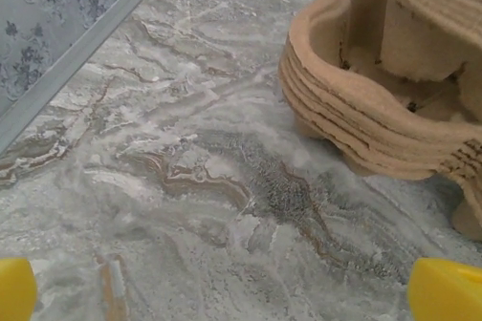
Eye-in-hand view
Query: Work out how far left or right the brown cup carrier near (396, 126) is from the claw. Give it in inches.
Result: That's 3.0 inches right.
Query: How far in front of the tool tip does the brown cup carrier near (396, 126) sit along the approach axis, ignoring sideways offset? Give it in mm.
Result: Approximately 80 millimetres.
